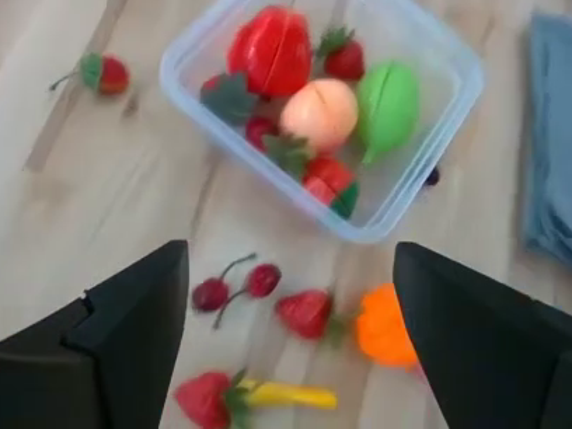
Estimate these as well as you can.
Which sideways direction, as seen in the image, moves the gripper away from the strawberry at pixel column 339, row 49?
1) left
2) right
1

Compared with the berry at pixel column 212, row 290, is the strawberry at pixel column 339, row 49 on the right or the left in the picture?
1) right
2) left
1

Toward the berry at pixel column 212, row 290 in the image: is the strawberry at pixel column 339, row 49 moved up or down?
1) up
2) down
2

